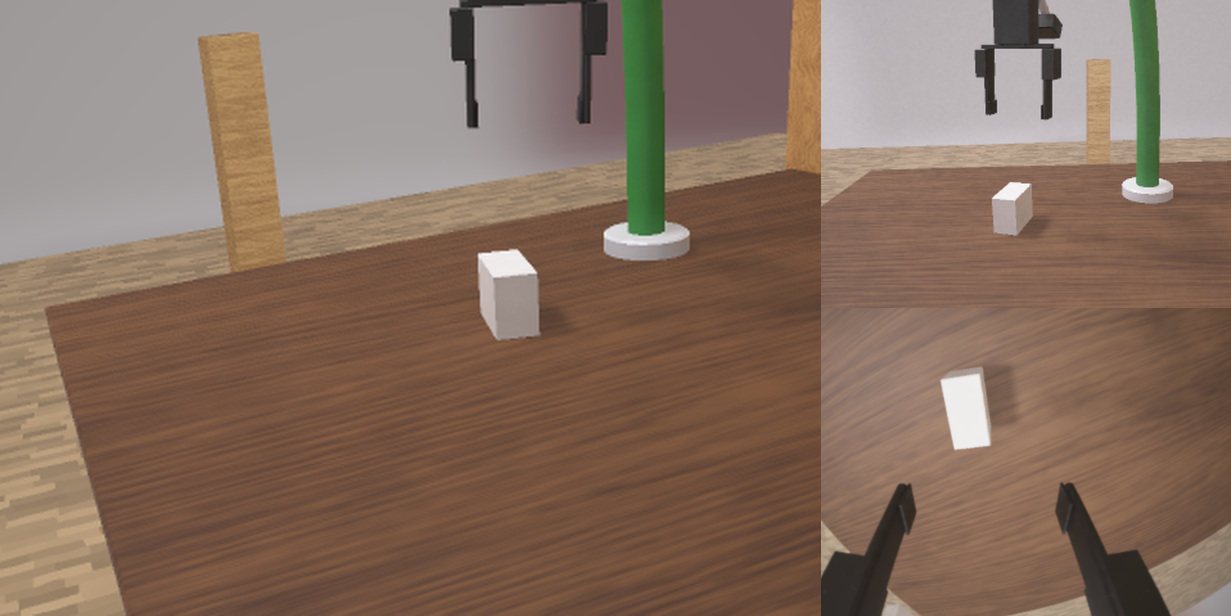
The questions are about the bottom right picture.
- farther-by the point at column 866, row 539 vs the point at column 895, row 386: 11.6 centimetres
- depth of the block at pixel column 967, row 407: 22.9 centimetres
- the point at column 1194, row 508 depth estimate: 43.3 centimetres
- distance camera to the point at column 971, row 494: 34.8 centimetres
